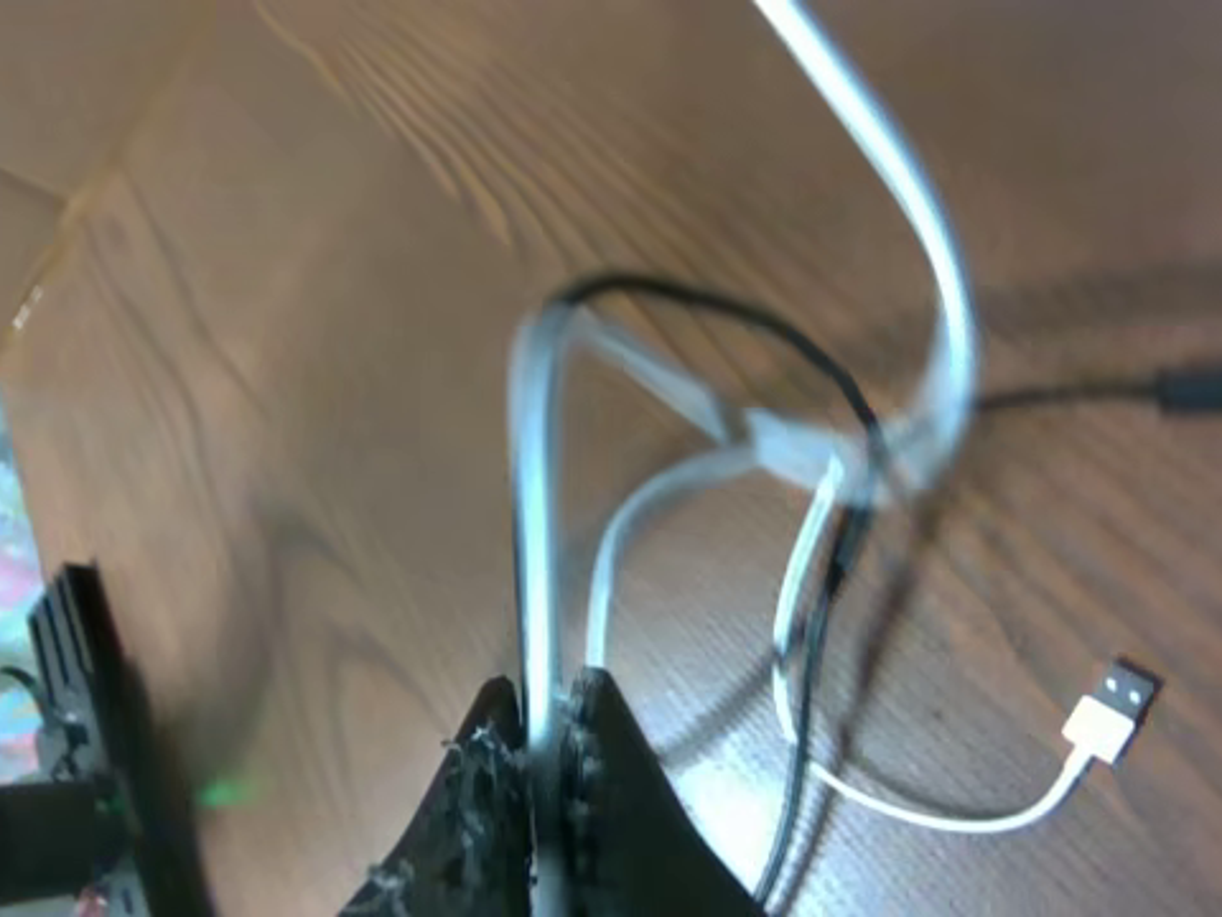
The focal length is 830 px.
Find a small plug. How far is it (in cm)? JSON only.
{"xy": [1111, 711], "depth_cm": 23.9}
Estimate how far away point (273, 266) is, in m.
0.567
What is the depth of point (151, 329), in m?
0.655
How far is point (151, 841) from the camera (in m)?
0.469
